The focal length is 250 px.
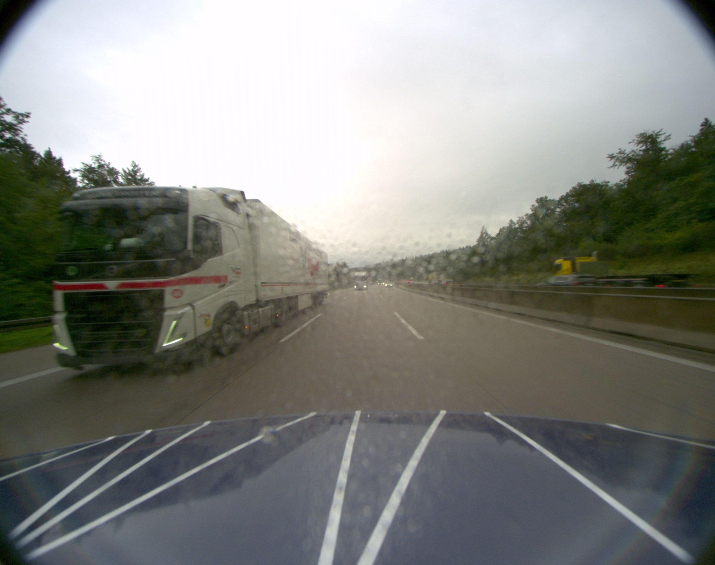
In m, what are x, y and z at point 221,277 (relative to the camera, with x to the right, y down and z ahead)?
(-2.95, -0.16, 5.39)

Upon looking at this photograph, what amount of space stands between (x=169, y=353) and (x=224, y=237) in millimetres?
2609

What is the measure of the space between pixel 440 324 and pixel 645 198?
6919 centimetres

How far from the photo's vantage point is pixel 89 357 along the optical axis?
437cm

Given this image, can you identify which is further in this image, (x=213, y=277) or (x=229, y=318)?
(x=229, y=318)

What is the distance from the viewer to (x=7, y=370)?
17.9ft

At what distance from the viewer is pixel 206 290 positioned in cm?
487

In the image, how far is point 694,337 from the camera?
202 inches

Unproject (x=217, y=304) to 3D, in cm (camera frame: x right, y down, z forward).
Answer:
(-291, 39, 518)

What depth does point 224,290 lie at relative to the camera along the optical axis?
5.52m

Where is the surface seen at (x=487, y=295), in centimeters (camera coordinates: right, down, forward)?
(696, 58, 1365)

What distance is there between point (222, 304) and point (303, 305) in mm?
7083

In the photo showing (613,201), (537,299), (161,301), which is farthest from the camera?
(613,201)

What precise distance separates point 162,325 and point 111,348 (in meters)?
1.05

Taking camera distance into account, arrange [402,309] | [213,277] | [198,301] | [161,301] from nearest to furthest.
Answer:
[161,301]
[198,301]
[213,277]
[402,309]

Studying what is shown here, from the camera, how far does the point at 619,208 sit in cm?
6078

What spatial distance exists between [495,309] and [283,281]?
33.2 ft

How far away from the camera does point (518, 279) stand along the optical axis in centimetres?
4844

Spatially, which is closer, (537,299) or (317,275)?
(537,299)

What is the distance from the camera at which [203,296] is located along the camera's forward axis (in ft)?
15.8

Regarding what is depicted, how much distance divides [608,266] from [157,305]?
27662 millimetres

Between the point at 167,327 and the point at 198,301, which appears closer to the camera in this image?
the point at 167,327

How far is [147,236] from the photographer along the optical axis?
604 cm
